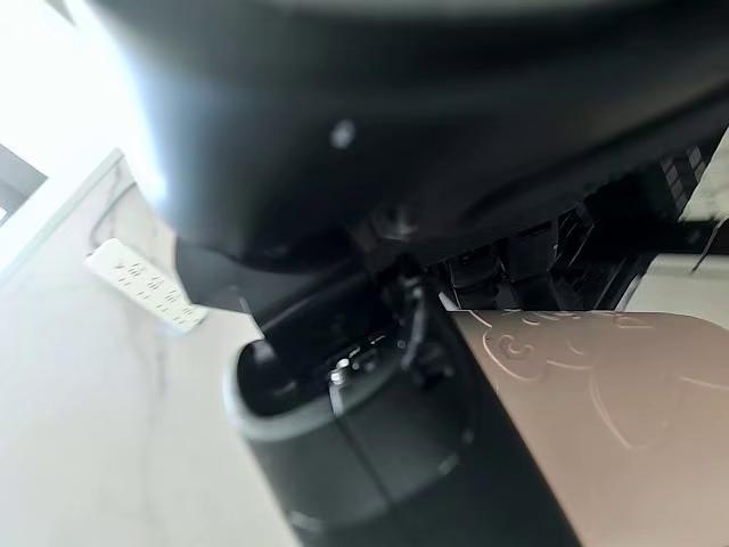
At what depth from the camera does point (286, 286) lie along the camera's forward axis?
0.069 metres

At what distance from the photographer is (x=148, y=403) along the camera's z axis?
53.3cm

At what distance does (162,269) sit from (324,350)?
640mm

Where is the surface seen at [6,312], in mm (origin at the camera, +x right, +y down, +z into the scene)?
(-499, 39, 472)

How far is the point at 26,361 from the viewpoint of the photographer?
470 mm

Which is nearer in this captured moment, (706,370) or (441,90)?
(441,90)

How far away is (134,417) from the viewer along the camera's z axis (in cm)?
51.7

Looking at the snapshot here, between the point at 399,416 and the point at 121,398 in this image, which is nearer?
the point at 399,416

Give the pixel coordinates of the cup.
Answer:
[592,423]

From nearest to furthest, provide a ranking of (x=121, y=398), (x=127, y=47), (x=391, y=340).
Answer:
(x=127, y=47) → (x=391, y=340) → (x=121, y=398)

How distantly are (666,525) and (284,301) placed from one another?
0.084 m

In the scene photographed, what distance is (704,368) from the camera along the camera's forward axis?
0.082m

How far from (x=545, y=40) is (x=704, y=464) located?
8.5cm

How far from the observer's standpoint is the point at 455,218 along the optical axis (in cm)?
6.8

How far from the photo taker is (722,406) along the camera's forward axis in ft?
0.244

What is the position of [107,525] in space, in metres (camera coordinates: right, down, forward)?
(-0.345, 0.324, 0.457)

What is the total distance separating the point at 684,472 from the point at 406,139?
0.084 m

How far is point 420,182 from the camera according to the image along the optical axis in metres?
0.061
